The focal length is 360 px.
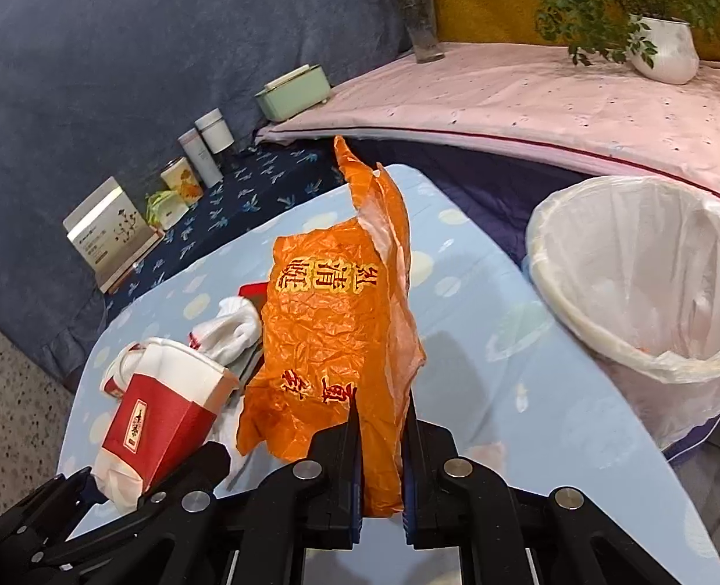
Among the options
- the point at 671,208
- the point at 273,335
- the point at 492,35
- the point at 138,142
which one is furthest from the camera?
the point at 492,35

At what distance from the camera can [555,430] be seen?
18.9cm

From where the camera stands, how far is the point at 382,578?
6.45 inches

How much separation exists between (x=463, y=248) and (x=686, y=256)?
272 mm

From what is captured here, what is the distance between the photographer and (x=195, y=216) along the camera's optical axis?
85.6 centimetres

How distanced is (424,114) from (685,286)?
1.520 feet

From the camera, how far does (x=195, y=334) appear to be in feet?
0.868

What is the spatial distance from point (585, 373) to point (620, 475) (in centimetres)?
7.6

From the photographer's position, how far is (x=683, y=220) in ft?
0.875

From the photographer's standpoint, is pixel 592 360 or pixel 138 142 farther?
pixel 138 142

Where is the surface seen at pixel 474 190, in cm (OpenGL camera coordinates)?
(24.7, 22.6, -74.1)

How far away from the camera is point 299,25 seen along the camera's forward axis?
91.4 centimetres

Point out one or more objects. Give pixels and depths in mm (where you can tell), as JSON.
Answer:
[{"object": "potted plant", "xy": [665, 47]}, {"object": "orange plastic bag", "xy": [334, 339], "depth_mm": 164}, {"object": "pink-covered ledge", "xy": [554, 93], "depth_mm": 478}, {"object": "white-lined trash bin", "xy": [658, 292], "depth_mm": 342}]

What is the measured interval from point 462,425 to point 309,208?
1.325 feet

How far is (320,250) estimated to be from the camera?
7.27 inches

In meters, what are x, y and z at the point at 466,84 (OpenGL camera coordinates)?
(0.218, 0.445, -0.651)

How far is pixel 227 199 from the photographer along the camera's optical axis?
33.13 inches

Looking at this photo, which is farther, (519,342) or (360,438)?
(519,342)
